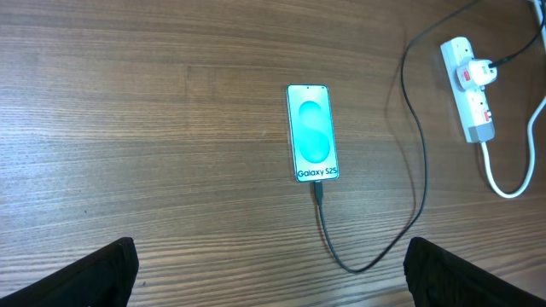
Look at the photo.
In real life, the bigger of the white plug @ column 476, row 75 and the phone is the phone.
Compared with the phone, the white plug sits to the right in the photo.
